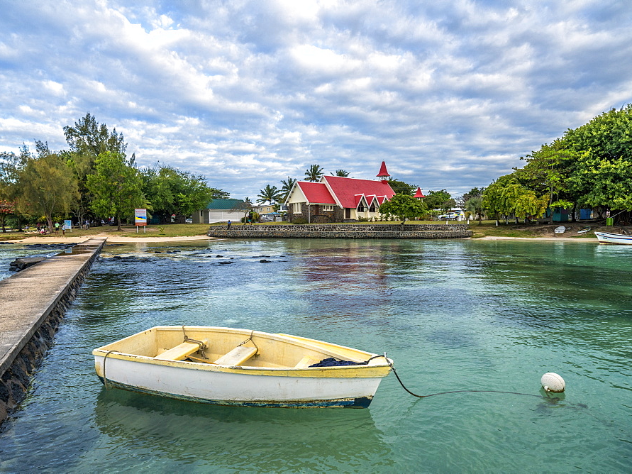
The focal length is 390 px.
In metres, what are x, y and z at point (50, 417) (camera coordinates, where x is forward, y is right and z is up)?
(6.64, -4.54, -3.09)

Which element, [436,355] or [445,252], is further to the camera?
[445,252]

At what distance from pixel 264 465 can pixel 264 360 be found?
7.02 ft

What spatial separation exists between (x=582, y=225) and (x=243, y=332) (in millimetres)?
58698

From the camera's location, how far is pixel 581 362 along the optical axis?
908 cm

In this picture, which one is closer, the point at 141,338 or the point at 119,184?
the point at 141,338

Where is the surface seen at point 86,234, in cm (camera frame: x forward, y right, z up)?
(5654, -3344, 35)

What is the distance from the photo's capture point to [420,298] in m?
16.2

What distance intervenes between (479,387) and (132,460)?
626 cm

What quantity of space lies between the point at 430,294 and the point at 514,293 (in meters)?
3.68

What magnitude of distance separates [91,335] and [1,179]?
6518cm

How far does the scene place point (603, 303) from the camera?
15.2m

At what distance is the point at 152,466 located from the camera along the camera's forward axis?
5.41 meters

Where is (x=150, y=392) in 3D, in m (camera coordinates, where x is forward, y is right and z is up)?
(6.77, -2.88, -2.70)

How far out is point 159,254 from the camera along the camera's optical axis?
3495cm

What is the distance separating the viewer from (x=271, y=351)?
7.38m

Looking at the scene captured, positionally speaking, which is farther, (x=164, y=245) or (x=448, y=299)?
(x=164, y=245)

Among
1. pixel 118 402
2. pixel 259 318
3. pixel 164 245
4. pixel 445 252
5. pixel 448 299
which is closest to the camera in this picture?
pixel 118 402

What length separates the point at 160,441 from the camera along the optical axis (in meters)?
6.03

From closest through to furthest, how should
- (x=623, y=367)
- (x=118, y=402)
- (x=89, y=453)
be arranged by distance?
(x=89, y=453) → (x=118, y=402) → (x=623, y=367)

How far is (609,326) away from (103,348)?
1363 centimetres

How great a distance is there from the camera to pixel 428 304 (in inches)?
597

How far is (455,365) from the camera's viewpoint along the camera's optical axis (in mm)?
8937
